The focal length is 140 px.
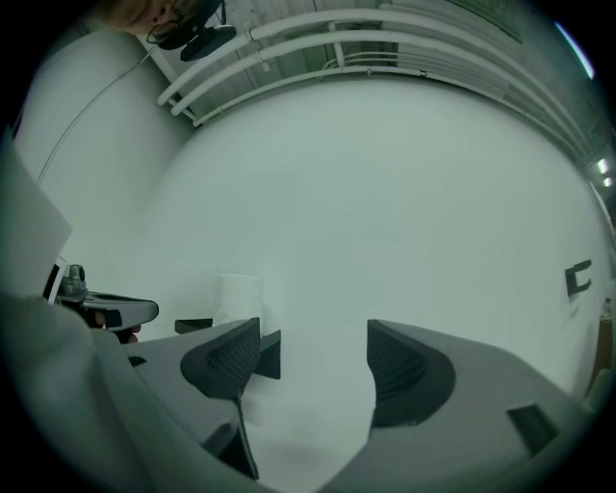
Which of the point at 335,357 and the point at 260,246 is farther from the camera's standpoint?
the point at 260,246

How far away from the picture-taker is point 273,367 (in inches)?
8.89

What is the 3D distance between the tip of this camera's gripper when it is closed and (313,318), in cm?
15.7

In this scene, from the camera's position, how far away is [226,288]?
7.27 inches

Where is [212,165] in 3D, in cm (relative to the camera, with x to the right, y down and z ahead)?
(-44.7, -38.1, 54.7)

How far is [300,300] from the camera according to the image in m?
0.258

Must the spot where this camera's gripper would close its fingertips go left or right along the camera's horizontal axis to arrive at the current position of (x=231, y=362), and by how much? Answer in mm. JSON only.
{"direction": "left", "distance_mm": 30}

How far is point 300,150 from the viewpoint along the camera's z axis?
40.6 cm

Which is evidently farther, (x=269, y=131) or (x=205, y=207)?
(x=269, y=131)

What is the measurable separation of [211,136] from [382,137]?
1065 mm

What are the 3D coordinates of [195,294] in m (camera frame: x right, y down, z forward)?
(-0.305, 0.126, 0.324)

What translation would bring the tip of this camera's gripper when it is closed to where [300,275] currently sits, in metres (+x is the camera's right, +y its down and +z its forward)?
(-0.009, 0.001, 0.167)

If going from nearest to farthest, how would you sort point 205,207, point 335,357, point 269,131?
1. point 335,357
2. point 205,207
3. point 269,131

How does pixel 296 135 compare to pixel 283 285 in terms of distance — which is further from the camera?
pixel 296 135

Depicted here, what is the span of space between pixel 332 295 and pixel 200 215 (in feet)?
1.608

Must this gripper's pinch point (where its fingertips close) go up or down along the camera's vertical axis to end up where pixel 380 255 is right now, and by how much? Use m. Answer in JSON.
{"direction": "up", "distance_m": 0.038}

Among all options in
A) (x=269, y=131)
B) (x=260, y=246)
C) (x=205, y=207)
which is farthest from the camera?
(x=269, y=131)

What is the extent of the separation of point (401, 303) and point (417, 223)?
161 millimetres

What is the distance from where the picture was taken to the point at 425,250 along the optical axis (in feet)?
0.763

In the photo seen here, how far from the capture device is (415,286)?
219 millimetres

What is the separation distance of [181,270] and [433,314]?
645mm

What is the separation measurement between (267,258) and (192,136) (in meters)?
1.697

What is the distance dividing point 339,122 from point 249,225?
1.596 ft

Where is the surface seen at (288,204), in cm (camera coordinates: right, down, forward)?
(-5.0, -10.3, 33.8)

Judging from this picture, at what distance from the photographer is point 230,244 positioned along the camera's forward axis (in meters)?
0.344

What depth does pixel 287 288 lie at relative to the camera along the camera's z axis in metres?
0.271

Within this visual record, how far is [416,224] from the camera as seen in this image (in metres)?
0.252
